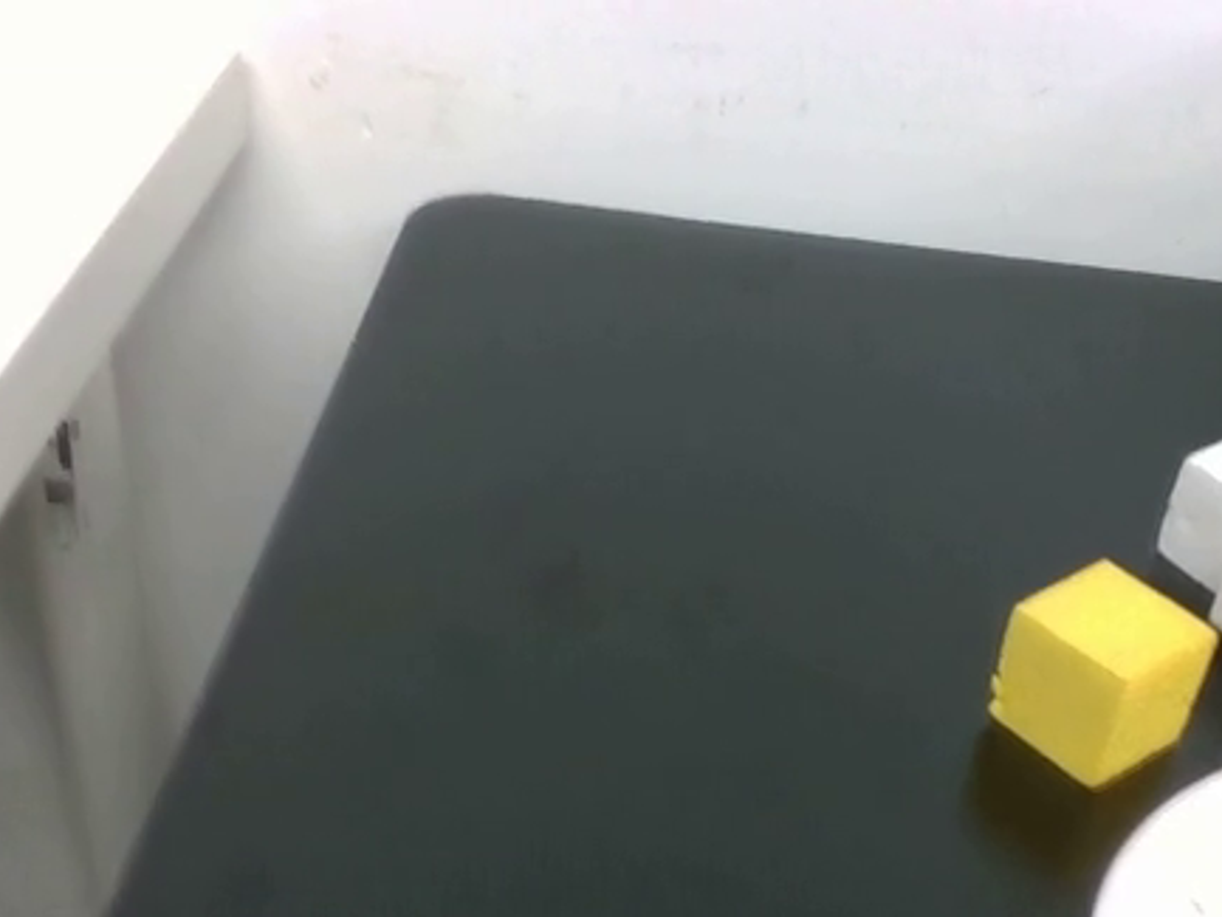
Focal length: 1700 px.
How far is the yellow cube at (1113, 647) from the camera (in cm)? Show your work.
Actual size ≈ 5.1 cm
Edges: (1044, 755), (1151, 589)
Size in the image = √((1151 - 1044)² + (755 - 589)²) = 197 px
Distance = focal length · actual size / size in the image = 1700 · 5.1 / 197 = 44.0 cm
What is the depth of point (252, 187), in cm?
70.3
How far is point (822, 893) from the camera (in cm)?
39.7
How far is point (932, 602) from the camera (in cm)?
49.1
